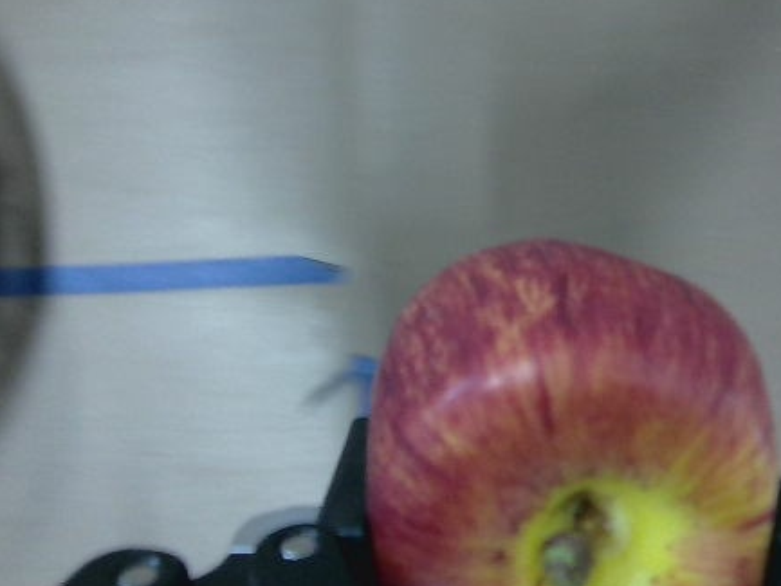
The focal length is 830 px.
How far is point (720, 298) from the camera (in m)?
0.263
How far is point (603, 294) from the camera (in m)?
0.125
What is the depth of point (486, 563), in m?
0.117
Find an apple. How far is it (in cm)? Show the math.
Pixel: (572, 466)
Opposite edges: (370, 431), (772, 431)
Apparent size = 772 - 370 = 402 px
Physical size ≈ 5.9 cm
Distance from the camera = focal length * physical size / apparent size = 830 * 5.9 / 402 = 12.2 cm
